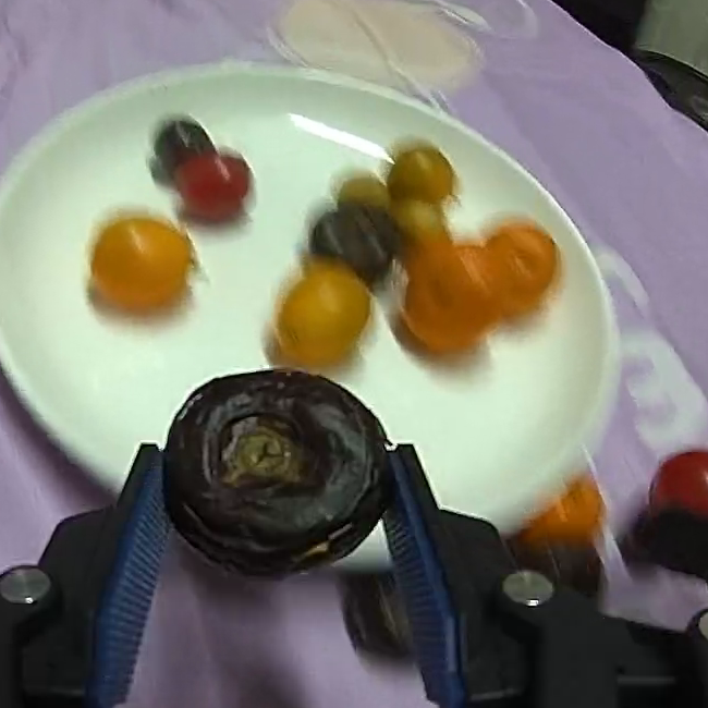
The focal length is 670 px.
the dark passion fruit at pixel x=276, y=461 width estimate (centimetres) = 3.9
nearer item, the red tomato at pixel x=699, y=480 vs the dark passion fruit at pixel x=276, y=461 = dark passion fruit
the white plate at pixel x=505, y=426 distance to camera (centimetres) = 24.4
